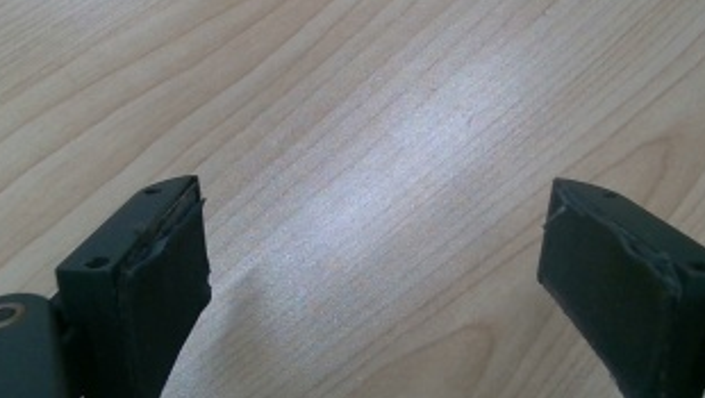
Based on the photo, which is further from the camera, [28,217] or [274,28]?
[274,28]

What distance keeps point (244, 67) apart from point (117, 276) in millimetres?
100

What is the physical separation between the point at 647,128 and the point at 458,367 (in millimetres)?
92

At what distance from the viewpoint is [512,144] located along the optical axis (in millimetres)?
146

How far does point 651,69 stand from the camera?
158mm

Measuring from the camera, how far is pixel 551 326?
12.7cm

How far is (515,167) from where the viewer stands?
14.4 centimetres

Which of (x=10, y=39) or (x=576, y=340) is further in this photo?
(x=10, y=39)

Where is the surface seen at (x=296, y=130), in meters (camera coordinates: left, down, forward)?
(0.017, -0.020, 0.147)

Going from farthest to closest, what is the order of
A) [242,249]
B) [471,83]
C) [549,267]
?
[471,83] → [242,249] → [549,267]

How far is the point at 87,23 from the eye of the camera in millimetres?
161

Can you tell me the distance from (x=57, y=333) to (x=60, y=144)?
9.6 cm

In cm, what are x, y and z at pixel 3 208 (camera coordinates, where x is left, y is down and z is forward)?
(9.8, 0.3, 13.6)

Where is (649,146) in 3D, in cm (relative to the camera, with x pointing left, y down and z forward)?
(-8.8, -1.5, 14.7)

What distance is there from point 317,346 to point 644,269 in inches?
3.04

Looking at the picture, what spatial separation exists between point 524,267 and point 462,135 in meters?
0.042

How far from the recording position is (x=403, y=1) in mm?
166

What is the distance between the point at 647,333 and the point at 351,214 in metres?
0.078

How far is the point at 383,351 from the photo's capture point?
0.407 feet

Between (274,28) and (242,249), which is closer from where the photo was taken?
(242,249)

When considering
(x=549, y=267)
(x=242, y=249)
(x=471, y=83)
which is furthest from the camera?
(x=471, y=83)

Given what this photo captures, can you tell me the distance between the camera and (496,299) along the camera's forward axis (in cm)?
12.9

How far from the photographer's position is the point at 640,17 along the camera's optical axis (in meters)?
0.165
